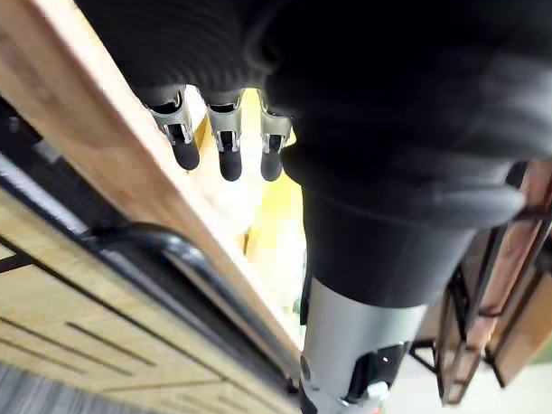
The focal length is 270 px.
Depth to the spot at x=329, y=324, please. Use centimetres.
7.5cm

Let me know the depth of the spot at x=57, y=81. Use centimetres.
12.6cm

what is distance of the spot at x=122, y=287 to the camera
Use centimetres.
20.8cm

